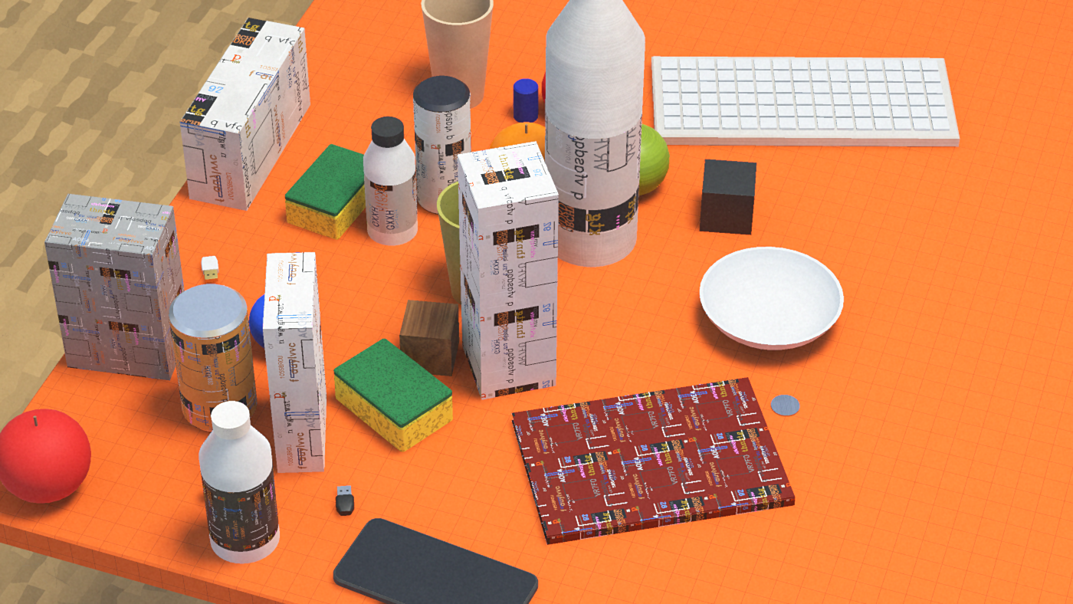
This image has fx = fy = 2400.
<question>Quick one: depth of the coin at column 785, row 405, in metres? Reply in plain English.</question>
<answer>The coin at column 785, row 405 lies at roughly 2.11 metres from the camera.</answer>
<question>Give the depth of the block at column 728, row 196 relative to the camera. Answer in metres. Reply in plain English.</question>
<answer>The block at column 728, row 196 lies at roughly 2.25 metres from the camera.</answer>
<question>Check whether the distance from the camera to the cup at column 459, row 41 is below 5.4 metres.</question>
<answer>Yes.</answer>
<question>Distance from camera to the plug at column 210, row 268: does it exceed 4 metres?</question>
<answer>No.</answer>
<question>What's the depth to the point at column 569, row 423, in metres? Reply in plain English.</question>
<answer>The estimated depth of the point at column 569, row 423 from the camera is 2.09 metres.</answer>
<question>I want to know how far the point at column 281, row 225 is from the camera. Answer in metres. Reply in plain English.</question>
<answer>Relative to the camera, the point at column 281, row 225 sits at a depth of 2.29 metres.</answer>
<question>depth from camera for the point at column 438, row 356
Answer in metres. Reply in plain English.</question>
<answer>The distance from the camera to the point at column 438, row 356 is 2.13 metres.</answer>
